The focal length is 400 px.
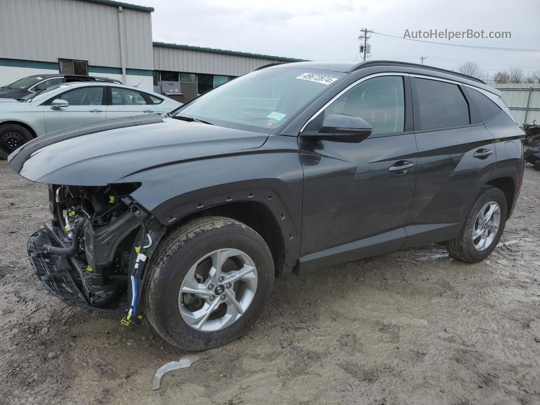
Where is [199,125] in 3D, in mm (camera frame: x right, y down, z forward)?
(-491, -541, 2811)

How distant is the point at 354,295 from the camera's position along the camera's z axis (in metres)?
3.33

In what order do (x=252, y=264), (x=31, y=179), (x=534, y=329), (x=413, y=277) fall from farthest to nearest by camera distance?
(x=413, y=277)
(x=534, y=329)
(x=252, y=264)
(x=31, y=179)

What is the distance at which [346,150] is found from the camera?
2.74 meters

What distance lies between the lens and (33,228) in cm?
437

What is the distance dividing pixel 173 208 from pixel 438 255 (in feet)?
10.8

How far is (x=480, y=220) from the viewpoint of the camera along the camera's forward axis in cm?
393

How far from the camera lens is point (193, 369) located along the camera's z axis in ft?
7.67

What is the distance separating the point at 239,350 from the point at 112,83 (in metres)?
7.51

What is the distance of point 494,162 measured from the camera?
3699 millimetres

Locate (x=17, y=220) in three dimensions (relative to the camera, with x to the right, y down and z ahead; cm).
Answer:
(-290, 21, 462)

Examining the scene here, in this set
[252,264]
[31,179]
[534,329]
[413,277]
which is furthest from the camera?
[413,277]

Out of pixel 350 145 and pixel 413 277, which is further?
pixel 413 277

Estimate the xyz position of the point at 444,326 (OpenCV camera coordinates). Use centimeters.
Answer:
(127, 90, 293)

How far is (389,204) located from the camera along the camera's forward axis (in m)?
3.00

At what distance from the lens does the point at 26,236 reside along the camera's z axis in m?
4.14

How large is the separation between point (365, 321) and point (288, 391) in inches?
37.9

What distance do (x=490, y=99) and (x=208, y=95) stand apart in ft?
8.90

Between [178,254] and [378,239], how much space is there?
1.60 m

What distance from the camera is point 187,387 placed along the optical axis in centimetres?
220

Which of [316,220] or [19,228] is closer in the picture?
[316,220]

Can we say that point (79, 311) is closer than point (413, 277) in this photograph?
Yes

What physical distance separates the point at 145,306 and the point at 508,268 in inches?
142
